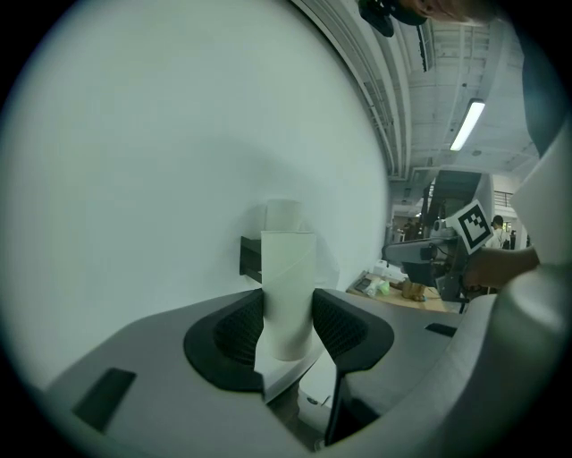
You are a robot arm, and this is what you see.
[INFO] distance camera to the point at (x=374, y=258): 85.1 in
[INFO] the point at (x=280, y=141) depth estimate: 14.1 in
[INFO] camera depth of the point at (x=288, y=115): 14.4 in
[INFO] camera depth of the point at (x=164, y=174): 7.1 in
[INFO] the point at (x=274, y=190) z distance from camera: 14.5 in
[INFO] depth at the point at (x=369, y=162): 48.7 in
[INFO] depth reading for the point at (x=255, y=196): 12.8 in
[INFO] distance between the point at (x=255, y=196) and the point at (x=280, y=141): 7.4 in
